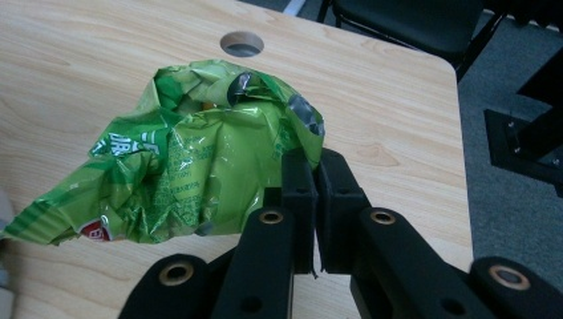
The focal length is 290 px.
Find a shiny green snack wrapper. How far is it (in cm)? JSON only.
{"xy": [173, 178], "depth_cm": 9.6}
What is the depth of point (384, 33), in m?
0.758
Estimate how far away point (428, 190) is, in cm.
24.7
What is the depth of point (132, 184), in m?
0.094
